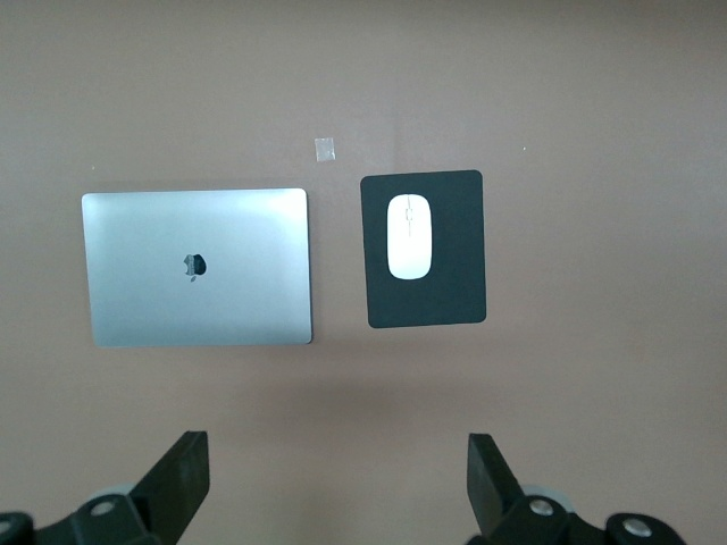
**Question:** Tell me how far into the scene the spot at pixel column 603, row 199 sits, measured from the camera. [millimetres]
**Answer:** roughly 590 mm

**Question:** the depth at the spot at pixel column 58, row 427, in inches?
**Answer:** roughly 24.7 in

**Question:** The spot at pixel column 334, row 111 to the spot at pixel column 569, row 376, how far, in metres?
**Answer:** roughly 0.487 m

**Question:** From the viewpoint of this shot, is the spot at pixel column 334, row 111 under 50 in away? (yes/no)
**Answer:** yes

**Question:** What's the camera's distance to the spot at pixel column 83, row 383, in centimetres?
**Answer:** roughly 62.0 cm

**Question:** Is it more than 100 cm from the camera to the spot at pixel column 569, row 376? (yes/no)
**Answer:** no

